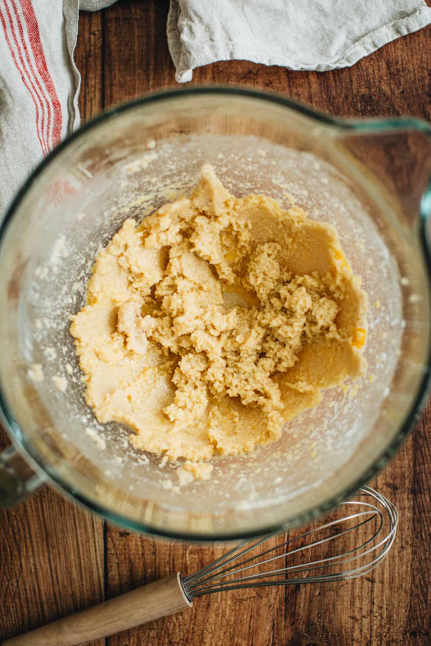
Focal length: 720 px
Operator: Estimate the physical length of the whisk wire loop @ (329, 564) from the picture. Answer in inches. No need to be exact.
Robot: I'd put the whisk wire loop @ (329, 564) at 5 inches.
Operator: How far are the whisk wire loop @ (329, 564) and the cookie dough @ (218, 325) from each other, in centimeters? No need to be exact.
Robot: That's roughly 17 centimeters.
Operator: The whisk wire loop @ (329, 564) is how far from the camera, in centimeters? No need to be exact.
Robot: Close to 45 centimeters.
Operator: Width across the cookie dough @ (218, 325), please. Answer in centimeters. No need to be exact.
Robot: Around 15 centimeters, I'd say.
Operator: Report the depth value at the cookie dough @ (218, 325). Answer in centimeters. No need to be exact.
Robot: Around 42 centimeters.
